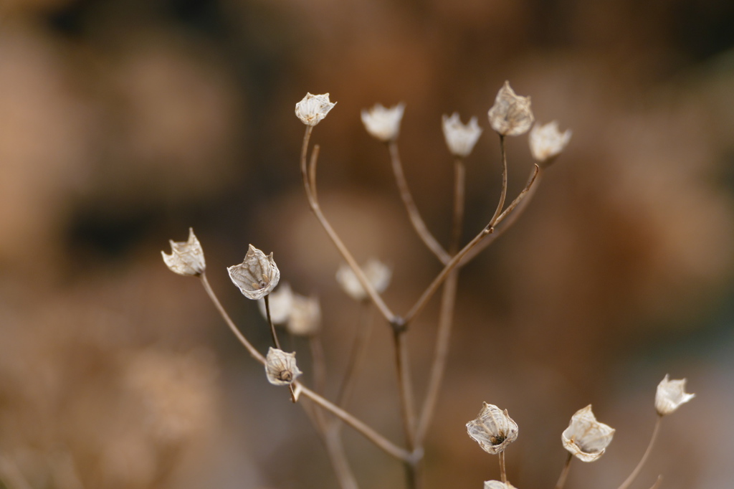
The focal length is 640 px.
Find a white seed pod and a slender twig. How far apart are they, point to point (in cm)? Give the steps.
White seed pod: pixel (586, 435), depth: about 7.4 cm
Slender twig: pixel (335, 236), depth: about 8.4 cm
Difference in the image plane: about 3.8 cm
Depth difference = 8.4 - 7.4 = 1.0 cm
Total distance = sqrt(difference in the image plane^2 + depth difference^2) = sqrt(3.8^2 + 1.0^2) = 3.9 cm
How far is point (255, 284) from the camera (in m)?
0.075
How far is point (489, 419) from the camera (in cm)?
7.3
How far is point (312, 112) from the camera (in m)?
0.077
